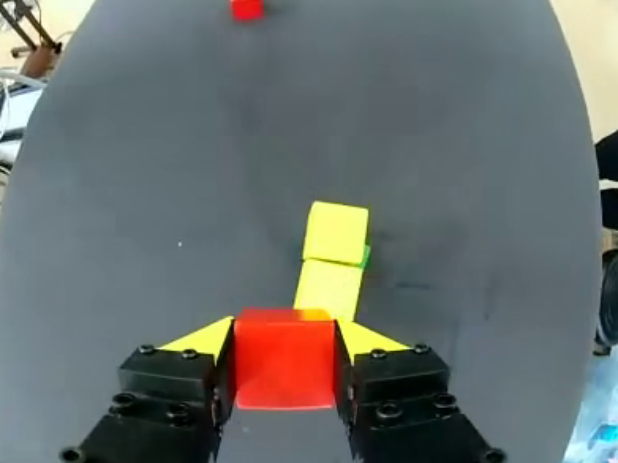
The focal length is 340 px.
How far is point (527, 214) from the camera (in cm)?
27.5
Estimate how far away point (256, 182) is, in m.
0.272
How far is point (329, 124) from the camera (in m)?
0.288
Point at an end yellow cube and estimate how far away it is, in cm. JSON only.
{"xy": [337, 226], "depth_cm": 17.6}
